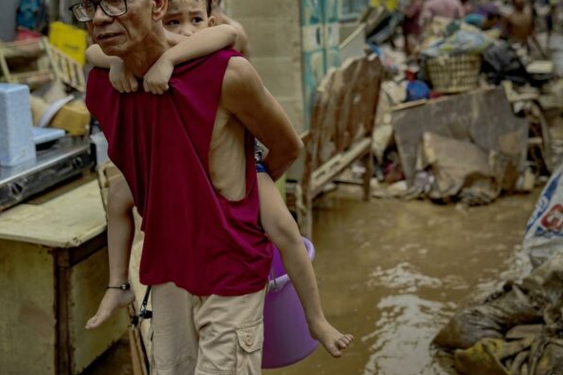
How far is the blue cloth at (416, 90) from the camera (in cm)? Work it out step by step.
Opposite edges: (405, 90), (430, 90)
Physical size ≈ 26.2 cm
Size in the image = 430 - 405 = 25 px
Focal length ≈ 750 px
Depth = focal length × physical size / size in the image = 750 × 26.2 / 25 = 786.0 cm
